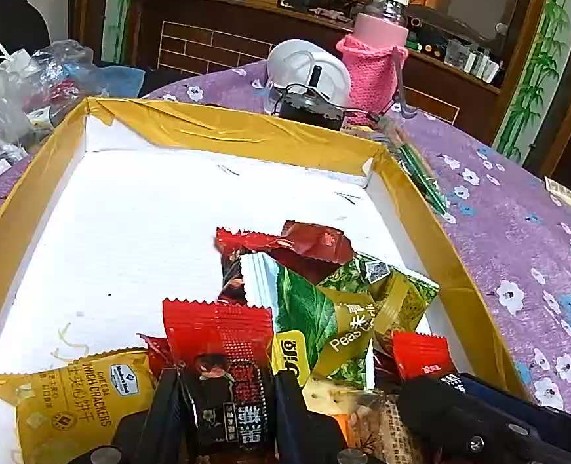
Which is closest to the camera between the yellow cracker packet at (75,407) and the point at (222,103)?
The yellow cracker packet at (75,407).
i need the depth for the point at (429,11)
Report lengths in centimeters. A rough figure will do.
Approximately 116 centimeters.
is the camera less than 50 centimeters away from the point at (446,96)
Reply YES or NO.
NO.
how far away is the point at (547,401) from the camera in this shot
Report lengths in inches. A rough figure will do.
Approximately 8 inches.
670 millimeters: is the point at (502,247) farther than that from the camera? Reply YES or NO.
NO.
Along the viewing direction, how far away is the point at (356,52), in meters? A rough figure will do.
Approximately 0.46 meters.
